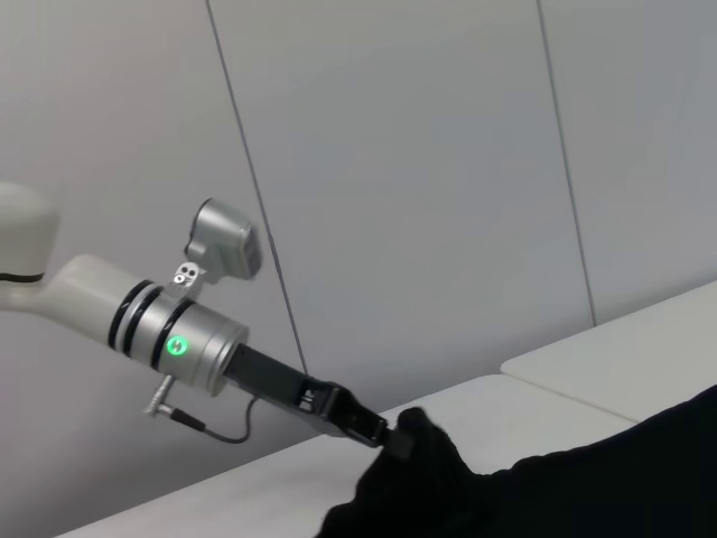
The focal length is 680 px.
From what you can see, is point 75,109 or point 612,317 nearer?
point 75,109

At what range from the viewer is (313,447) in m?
0.713

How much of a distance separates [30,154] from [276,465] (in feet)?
1.317

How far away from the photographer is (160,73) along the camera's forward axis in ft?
2.359

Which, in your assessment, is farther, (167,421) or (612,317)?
(612,317)

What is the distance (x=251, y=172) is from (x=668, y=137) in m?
0.551

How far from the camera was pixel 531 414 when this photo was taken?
662 mm

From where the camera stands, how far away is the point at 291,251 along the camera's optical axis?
0.783m

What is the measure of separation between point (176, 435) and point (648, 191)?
67.0 cm

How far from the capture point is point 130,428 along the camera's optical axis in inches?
29.36

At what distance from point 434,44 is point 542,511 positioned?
54.5 centimetres

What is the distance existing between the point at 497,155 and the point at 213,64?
353mm

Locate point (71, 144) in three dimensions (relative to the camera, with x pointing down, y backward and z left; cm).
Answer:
(-13.0, -70.3, 30.1)

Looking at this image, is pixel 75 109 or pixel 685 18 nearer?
pixel 75 109

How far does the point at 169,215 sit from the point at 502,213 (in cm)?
40.1

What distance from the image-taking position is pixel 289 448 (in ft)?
2.387

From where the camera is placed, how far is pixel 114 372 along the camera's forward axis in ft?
2.406

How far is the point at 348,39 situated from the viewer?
77.0cm

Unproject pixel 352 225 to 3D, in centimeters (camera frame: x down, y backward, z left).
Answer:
(-5.3, -80.0, 1.5)

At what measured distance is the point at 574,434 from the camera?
601 mm

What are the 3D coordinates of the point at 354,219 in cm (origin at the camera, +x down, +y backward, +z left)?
(-6.1, -79.9, 1.2)
